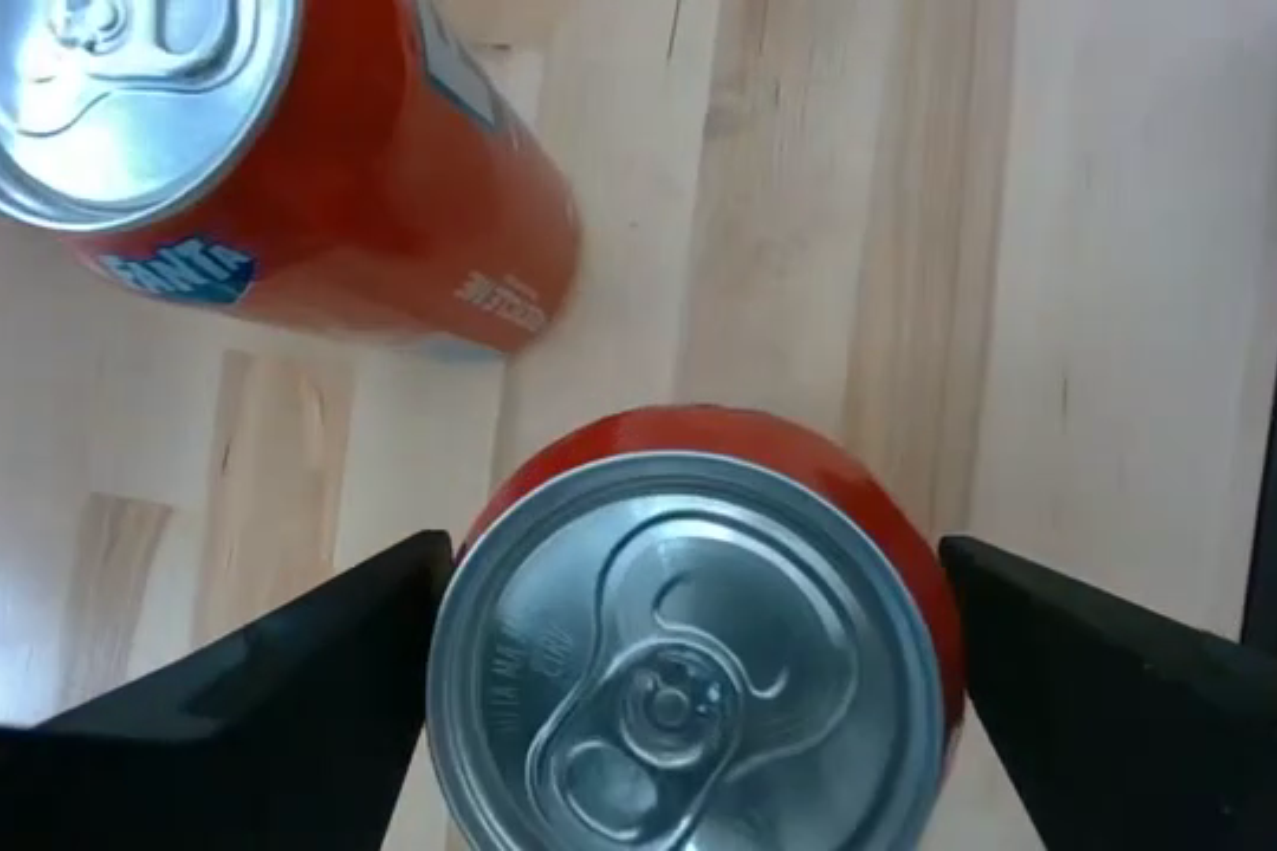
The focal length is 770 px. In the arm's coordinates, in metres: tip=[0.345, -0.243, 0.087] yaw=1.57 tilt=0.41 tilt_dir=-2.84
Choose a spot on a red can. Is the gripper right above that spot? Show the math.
Red can: at (689, 663)
Spot straight below the gripper: (697, 566)
Offset right in the picture ~ 0.000 m
Offset up in the picture ~ -0.007 m
Picture right, in the arm's axes = (cos(yaw), sin(yaw)) = (cos(1.57), sin(1.57)) = (0.001, 1.000)
Picture up, in the arm's axes = (-sin(yaw), cos(yaw)) = (-1.000, 0.001)
Move = offset right * picture right + offset up * picture up = 0.000 * (0.001, 1.000) + (-0.007) * (-1.000, 0.001) = (0.007, 0.000) m
Goal = tip + move = (0.345, -0.243) + (0.007, 0.000) = (0.352, -0.243) m
Distance to move = sqrt(0.007**2 + 0.000**2) = 0.007 m
Lined up (within 0.02 m)? 0.007 < 0.02, so yes
